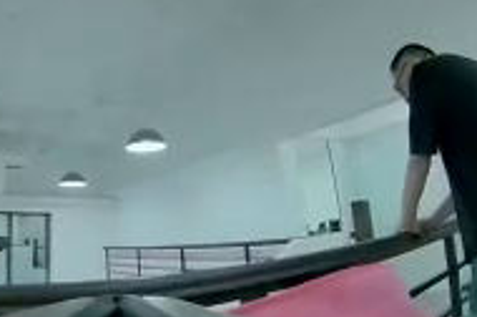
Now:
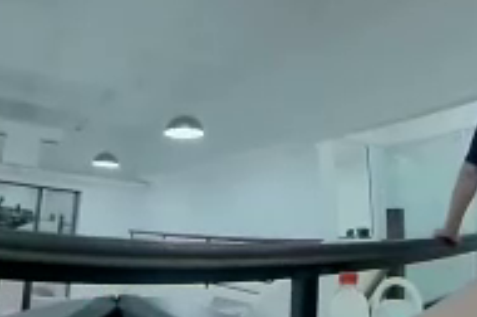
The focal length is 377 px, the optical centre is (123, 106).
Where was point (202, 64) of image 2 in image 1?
[157, 76]
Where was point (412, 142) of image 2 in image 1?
[370, 133]
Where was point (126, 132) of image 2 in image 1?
[90, 150]
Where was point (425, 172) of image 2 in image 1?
[383, 162]
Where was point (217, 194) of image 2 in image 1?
[185, 204]
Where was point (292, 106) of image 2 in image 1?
[249, 111]
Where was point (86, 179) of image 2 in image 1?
[55, 201]
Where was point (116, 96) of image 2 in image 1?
[76, 116]
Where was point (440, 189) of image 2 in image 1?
[393, 184]
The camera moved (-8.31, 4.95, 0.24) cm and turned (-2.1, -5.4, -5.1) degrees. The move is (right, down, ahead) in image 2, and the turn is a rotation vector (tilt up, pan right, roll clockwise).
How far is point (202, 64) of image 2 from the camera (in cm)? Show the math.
In image 1: (157, 76)
Lens distortion: small
With the camera's turn undone = (157, 76) rotated by (2.1, 5.4, 5.1) degrees = (197, 66)
Parallax in x = 197 - 202 = -5 px, too small to triangulate
Depth by eye: about 534.3 cm
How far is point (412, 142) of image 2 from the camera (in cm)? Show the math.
In image 1: (370, 133)
Lens distortion: too large to triangulate
Depth by eye: about 453.3 cm
